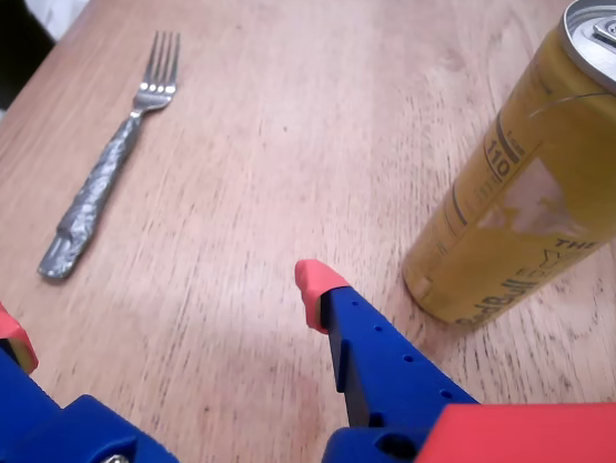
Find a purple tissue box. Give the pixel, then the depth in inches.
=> There isn't a purple tissue box in this view.
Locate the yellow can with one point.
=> (535, 180)
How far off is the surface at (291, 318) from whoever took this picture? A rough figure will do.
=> From the lens, the surface at (291, 318) is about 9 in away.
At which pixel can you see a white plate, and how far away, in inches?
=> I'd need a view that shows the white plate, and this one doesn't.
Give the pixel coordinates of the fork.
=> (114, 162)
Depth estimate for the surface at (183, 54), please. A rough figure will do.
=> The camera depth at the surface at (183, 54) is 14 in.
